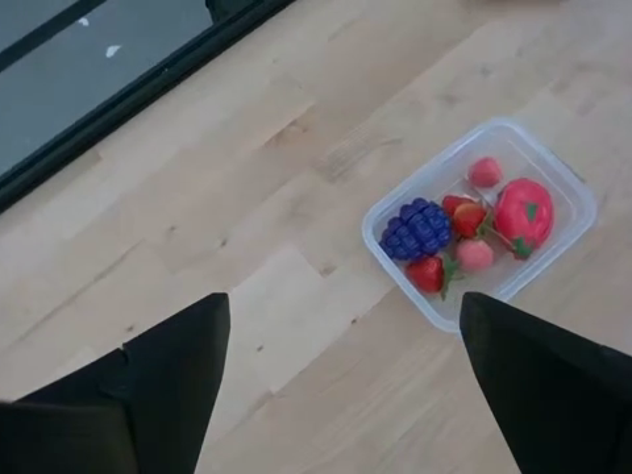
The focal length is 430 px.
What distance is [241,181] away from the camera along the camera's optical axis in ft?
1.356

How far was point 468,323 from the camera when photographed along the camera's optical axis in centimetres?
10.4

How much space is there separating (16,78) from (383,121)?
60.94 inches

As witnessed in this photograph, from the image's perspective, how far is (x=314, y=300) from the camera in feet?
1.250

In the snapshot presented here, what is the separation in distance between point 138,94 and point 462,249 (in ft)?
1.127

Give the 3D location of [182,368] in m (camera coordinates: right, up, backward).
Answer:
(-0.024, -0.024, -0.076)

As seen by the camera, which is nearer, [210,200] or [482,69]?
[210,200]

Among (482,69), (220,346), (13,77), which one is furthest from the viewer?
(13,77)

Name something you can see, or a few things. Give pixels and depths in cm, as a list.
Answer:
- tub (570, 198): 37.8 cm
- large red fruit (523, 215): 35.0 cm

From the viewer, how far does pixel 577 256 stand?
38.9 cm

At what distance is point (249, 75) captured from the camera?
0.444m

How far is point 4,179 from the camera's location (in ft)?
1.299

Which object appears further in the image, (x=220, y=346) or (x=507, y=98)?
(x=507, y=98)

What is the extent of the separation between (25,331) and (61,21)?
1543 mm

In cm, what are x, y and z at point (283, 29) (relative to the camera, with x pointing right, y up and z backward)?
(-3.5, 22.3, -45.8)

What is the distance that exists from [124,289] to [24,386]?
4.61 inches

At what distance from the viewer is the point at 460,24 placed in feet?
1.505

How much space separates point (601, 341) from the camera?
1.208ft
